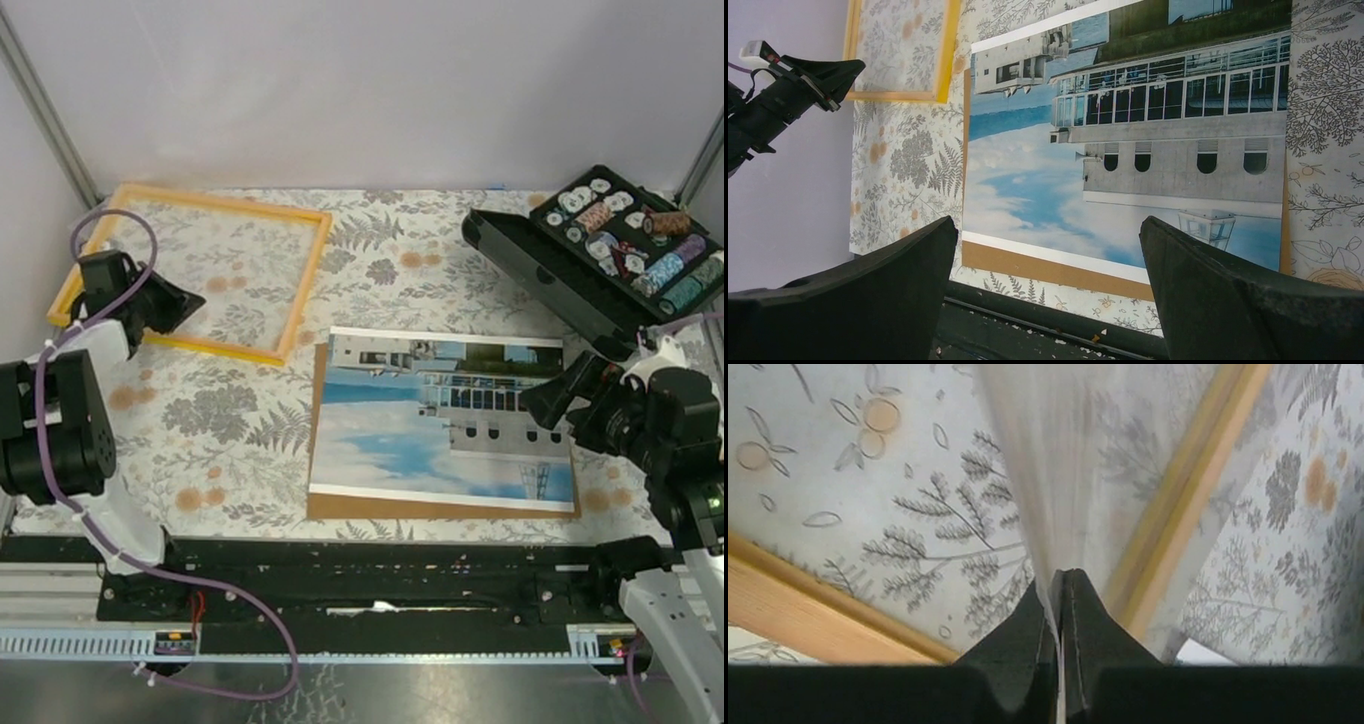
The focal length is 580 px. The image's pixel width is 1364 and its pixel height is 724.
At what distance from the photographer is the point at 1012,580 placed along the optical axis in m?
0.251

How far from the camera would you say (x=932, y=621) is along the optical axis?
22.7 centimetres

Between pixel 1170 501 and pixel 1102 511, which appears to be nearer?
pixel 1102 511

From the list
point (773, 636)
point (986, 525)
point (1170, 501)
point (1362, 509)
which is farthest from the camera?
point (1362, 509)

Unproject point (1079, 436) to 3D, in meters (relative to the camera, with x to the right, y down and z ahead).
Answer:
(0.015, -0.049, 0.262)

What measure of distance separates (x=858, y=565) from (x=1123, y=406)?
0.480 feet

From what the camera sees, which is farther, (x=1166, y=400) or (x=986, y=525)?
(x=1166, y=400)

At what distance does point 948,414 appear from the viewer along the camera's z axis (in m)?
0.211

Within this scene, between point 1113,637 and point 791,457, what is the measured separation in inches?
4.96

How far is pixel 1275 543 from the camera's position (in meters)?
0.431

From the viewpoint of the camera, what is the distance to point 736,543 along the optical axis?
6.74 inches

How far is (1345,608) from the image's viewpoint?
58.5cm

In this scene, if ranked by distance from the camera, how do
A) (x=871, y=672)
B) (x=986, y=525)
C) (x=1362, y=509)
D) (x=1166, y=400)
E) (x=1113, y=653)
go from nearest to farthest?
(x=871, y=672) < (x=1113, y=653) < (x=986, y=525) < (x=1166, y=400) < (x=1362, y=509)

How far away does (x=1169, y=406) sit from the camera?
302 millimetres

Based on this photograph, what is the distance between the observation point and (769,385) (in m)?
0.167

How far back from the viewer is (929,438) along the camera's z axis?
207mm

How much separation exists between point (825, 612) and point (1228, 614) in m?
0.290

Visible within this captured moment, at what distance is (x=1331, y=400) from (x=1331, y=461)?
0.177 feet

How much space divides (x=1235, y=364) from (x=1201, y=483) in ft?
0.250

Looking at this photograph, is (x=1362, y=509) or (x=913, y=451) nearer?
(x=913, y=451)

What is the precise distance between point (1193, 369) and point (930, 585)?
188mm

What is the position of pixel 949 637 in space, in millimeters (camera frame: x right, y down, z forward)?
(-38, 37, 234)

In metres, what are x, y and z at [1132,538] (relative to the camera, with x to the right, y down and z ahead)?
(0.045, -0.003, 0.303)
